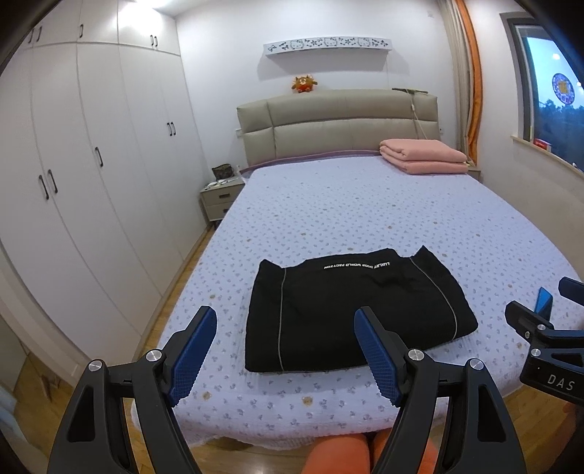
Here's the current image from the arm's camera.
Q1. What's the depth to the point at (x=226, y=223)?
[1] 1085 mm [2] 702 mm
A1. [1] 1085 mm

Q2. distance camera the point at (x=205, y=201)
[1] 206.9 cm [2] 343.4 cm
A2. [1] 206.9 cm

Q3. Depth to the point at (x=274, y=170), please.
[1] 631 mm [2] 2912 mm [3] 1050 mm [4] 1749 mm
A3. [4] 1749 mm

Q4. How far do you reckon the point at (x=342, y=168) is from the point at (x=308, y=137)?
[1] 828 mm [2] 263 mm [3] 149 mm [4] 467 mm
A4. [4] 467 mm

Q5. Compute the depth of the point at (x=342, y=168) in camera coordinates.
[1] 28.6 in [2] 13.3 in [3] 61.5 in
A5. [3] 61.5 in

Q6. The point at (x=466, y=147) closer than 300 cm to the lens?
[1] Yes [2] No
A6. [1] Yes

